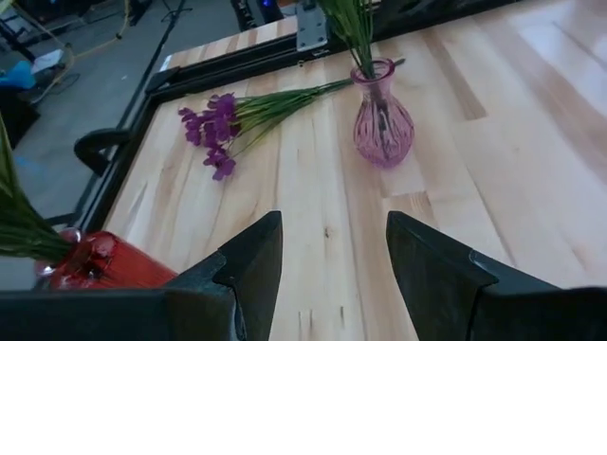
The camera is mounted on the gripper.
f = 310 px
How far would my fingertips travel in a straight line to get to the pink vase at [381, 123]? 19.6 centimeters
